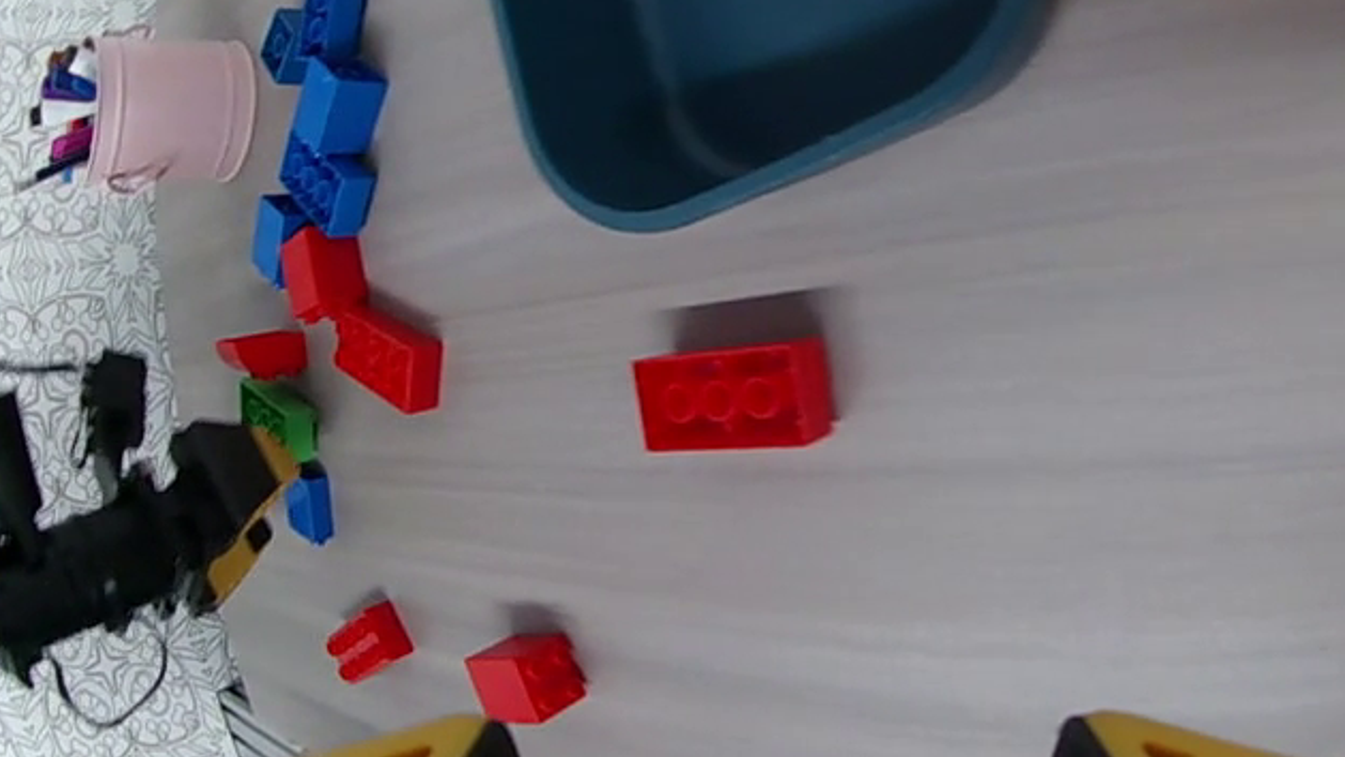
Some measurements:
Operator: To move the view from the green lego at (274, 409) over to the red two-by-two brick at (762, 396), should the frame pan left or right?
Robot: Right.
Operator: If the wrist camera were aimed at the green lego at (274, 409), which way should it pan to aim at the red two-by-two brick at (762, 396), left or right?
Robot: Right.
